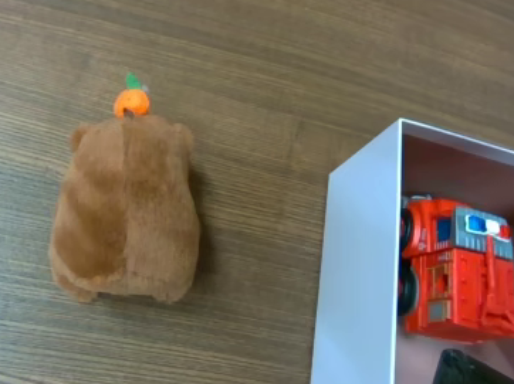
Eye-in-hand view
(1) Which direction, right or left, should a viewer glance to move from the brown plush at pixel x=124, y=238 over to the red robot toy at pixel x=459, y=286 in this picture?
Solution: Right.
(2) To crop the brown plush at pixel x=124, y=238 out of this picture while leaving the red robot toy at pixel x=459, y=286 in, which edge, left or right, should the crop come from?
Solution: Left.
